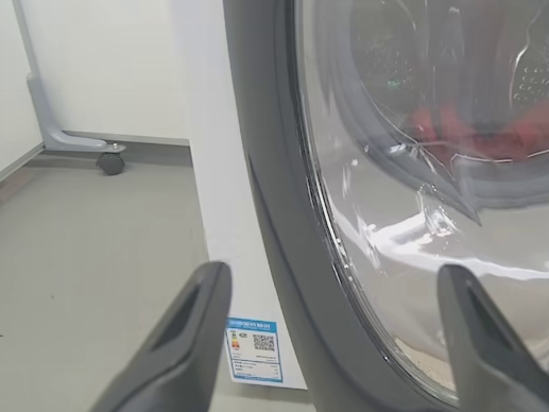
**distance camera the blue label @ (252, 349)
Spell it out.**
Sixty-two centimetres.

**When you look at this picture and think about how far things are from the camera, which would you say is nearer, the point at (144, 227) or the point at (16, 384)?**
The point at (16, 384).

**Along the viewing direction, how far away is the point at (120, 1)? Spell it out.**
One hundred eleven centimetres.

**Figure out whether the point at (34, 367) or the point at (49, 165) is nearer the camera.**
The point at (34, 367).

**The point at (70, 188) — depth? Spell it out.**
One hundred twenty-five centimetres.

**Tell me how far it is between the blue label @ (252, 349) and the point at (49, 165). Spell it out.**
Ninety-seven centimetres.

